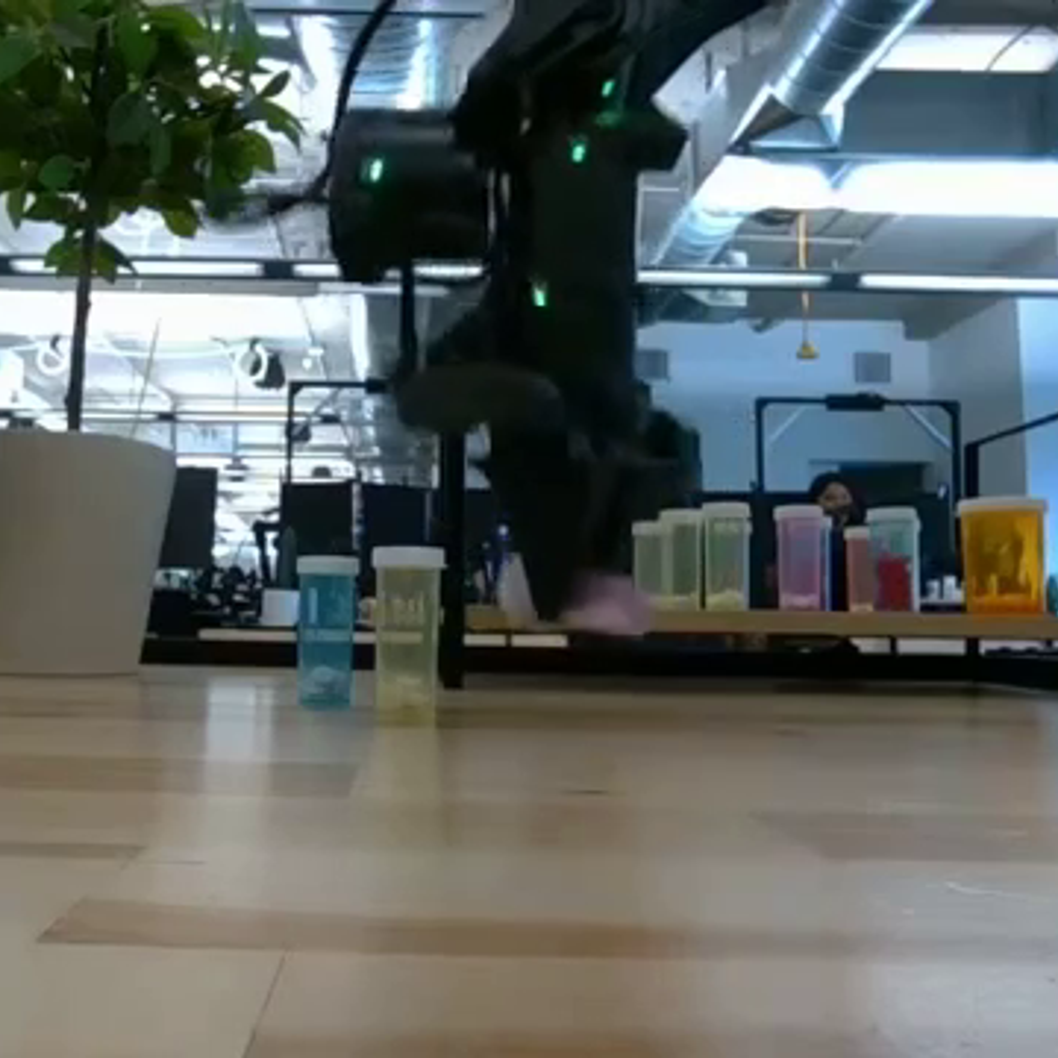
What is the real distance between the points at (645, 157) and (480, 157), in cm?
7.2
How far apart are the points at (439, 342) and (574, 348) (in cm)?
6.3
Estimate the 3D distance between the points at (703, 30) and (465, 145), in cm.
12.5
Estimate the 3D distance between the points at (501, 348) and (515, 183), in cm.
6.8
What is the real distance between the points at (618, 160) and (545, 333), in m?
0.079
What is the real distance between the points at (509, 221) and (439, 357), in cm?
6.4
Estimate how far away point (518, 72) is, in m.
0.388
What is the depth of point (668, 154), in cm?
41.1
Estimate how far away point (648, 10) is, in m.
0.395
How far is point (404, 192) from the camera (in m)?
0.398
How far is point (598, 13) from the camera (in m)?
0.386
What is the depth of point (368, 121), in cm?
42.2
